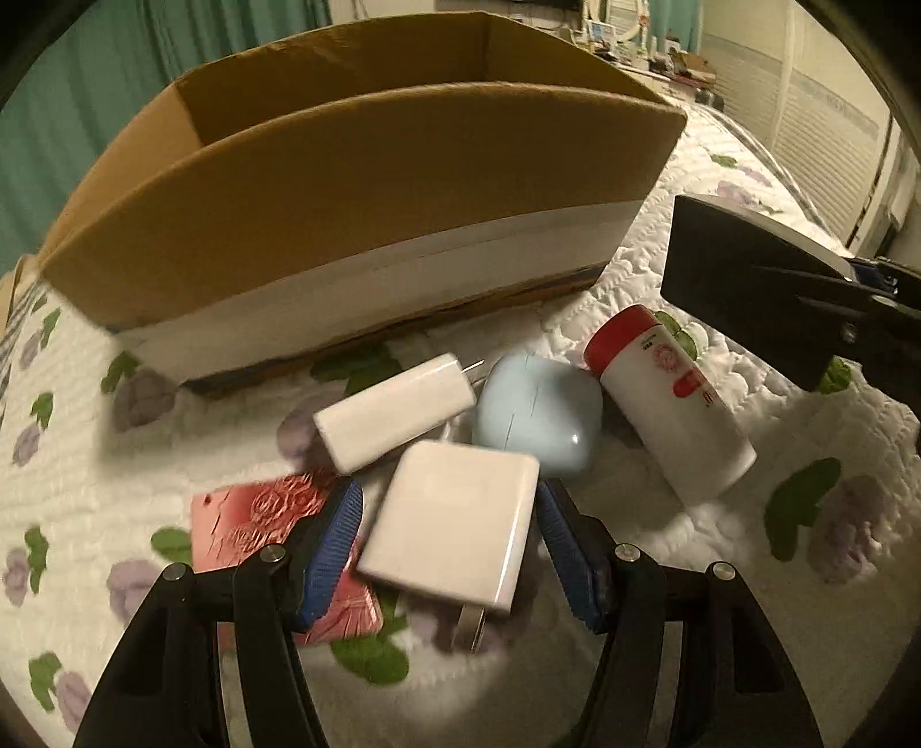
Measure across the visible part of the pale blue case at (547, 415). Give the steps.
Real span ≈ 4.8 cm
Edges: (481, 388), (600, 437)
Apparent span = √((600 - 481)² + (437 - 388)²) = 129 px
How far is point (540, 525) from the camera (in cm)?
10.5
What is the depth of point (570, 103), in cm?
6.5
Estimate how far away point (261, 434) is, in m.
0.137
